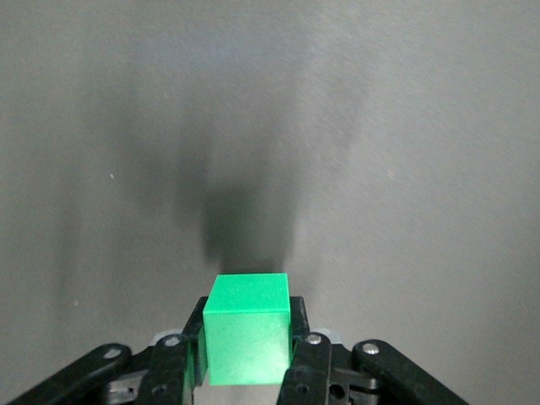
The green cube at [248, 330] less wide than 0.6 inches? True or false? False.
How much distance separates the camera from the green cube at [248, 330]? 5.0 inches.
